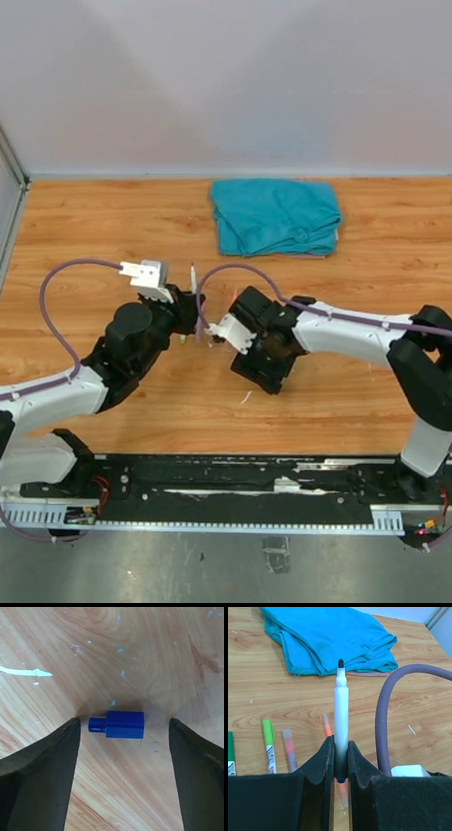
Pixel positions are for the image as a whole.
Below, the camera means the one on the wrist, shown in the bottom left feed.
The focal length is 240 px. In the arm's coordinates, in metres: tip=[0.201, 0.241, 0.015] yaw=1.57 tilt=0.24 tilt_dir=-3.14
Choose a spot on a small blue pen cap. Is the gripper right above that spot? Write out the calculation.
Small blue pen cap: pixel (118, 724)
Going straight down, the gripper lands at: (116, 722)
Error right in the image ≈ 0.002 m
Error up in the image ≈ 0.006 m
Image right, in the arm's axes = (cos(yaw), sin(yaw)) = (cos(1.57), sin(1.57)) = (0.001, 1.000)
Image up, in the arm's axes = (-sin(yaw), cos(yaw)) = (-1.000, 0.001)
Move = error right × image right + error up × image up = 0.002 × (0.001, 1.000) + 0.006 × (-1.000, 0.001) = (-0.006, 0.002) m
New position = tip + move = (0.201, 0.241) + (-0.006, 0.002) = (0.195, 0.243) m
Distance to move = √((-0.006)² + 0.002²) = 0.006 m
Lined up (within 0.02 m)? 0.006 < 0.02, so yes
